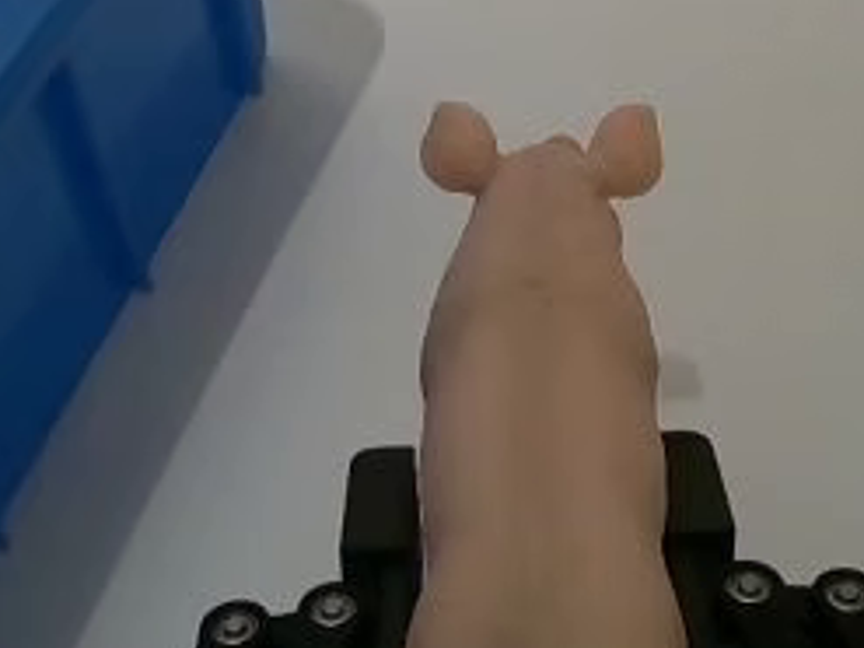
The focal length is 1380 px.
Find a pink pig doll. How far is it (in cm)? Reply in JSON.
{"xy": [533, 316], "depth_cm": 15.8}
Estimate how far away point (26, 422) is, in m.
0.198
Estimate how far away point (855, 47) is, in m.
0.264
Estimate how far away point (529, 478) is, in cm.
14.7
